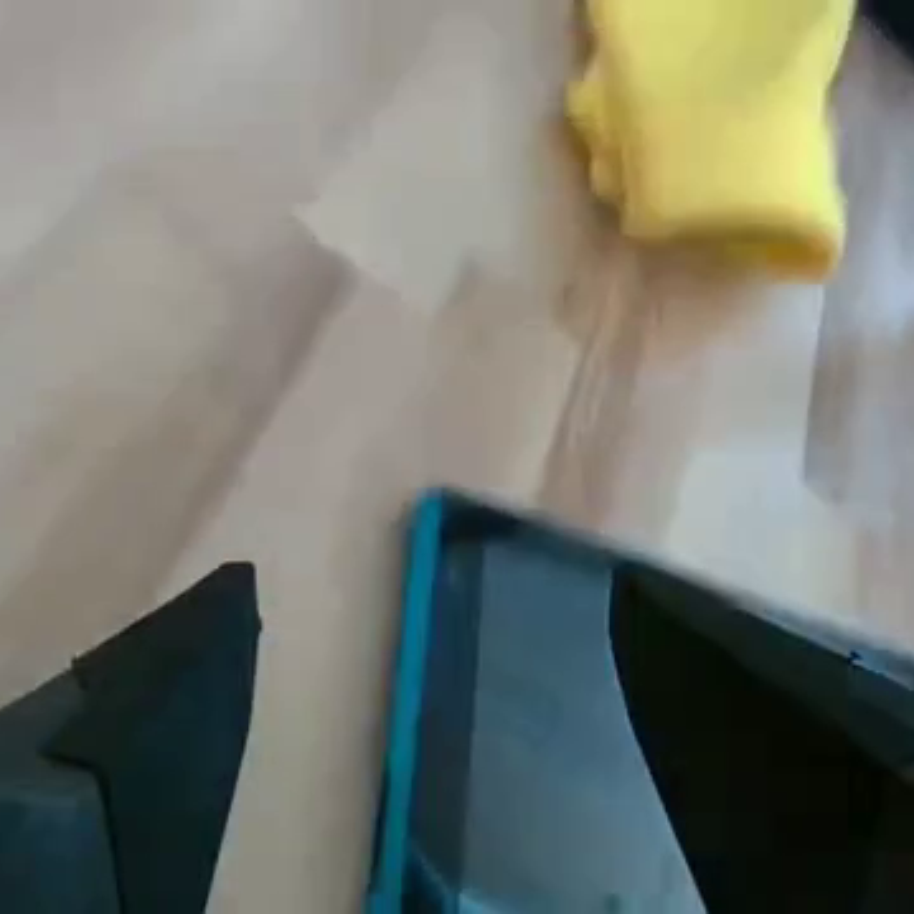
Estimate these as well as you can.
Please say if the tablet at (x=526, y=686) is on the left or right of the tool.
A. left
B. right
B. right
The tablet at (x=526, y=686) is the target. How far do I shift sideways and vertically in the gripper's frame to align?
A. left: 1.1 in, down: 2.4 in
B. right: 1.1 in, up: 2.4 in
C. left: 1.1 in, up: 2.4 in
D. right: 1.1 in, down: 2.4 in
D. right: 1.1 in, down: 2.4 in
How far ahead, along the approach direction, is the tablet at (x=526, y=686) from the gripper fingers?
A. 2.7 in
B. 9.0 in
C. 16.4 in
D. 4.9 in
A. 2.7 in
